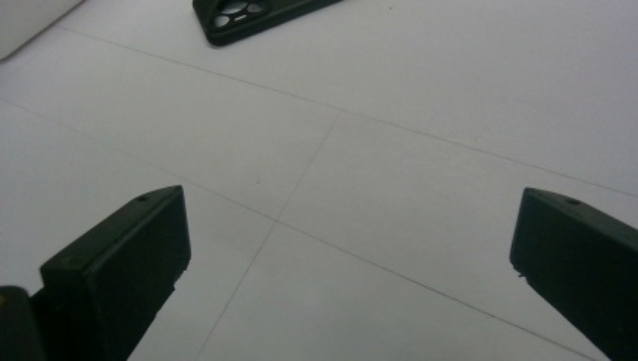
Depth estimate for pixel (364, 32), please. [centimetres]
I'd say 27.1 centimetres.
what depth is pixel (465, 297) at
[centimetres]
Around 16.2 centimetres.
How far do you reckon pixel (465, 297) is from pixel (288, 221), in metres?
About 0.102 metres apart.
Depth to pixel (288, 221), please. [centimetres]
19.4 centimetres.
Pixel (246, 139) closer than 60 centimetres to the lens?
yes
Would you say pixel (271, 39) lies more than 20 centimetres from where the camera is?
yes
